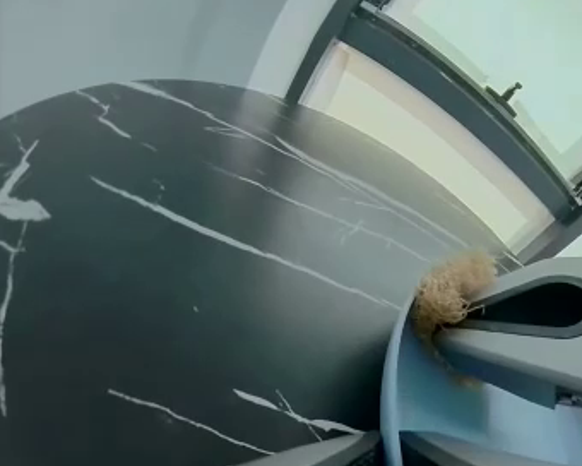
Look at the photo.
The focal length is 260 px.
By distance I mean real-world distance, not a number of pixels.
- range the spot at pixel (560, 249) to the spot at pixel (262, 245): 100.5 centimetres
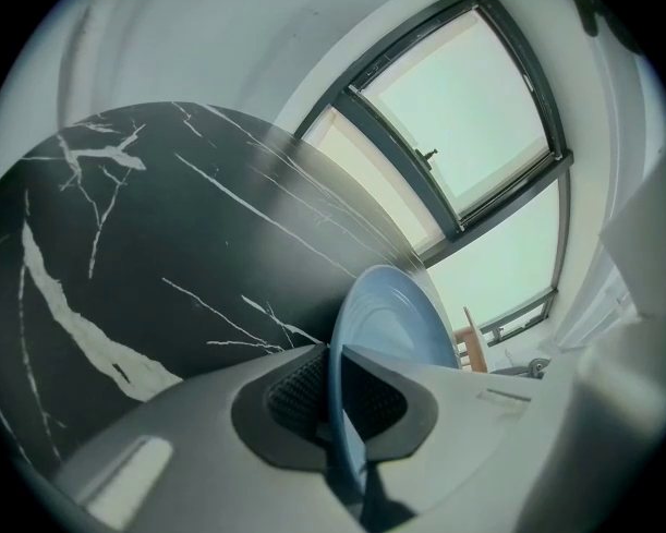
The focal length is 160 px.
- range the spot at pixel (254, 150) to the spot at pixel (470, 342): 117.3 centimetres
